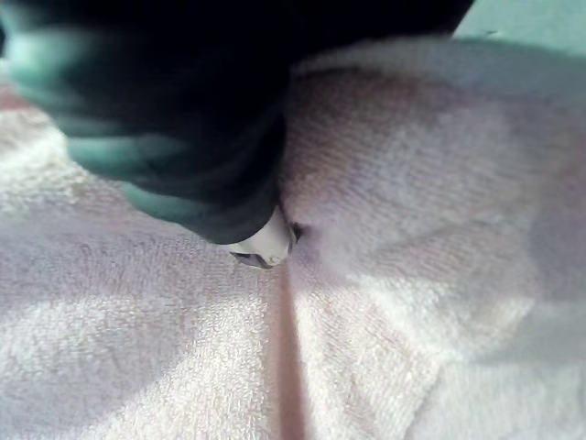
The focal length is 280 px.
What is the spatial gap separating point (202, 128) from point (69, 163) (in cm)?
9.0

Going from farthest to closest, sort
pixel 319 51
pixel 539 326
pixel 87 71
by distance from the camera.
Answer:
1. pixel 539 326
2. pixel 319 51
3. pixel 87 71

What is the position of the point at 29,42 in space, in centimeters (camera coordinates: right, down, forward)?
(-4.3, -3.1, 4.5)

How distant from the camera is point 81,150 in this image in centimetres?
6.1

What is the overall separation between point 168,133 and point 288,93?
40mm

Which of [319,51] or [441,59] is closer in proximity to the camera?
[319,51]

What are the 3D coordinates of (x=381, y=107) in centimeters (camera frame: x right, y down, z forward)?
(3.5, -4.5, 10.1)

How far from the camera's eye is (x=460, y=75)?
0.335ft

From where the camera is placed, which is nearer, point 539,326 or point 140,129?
point 140,129

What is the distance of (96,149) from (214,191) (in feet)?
0.067

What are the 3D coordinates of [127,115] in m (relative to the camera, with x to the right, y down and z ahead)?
(-0.020, -0.015, 0.036)

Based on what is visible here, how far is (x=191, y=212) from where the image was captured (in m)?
0.078

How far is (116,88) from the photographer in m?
0.035

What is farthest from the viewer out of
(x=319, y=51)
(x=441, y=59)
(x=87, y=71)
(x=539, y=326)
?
(x=539, y=326)

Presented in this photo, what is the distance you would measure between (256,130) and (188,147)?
1.4cm

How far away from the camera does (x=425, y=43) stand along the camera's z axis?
0.094 meters

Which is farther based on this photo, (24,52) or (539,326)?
(539,326)

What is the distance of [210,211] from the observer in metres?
0.076

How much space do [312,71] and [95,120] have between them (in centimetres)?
5.8

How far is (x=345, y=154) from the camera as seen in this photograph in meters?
0.103

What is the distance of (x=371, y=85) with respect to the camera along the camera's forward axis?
98mm

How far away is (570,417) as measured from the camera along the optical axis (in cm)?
11.6
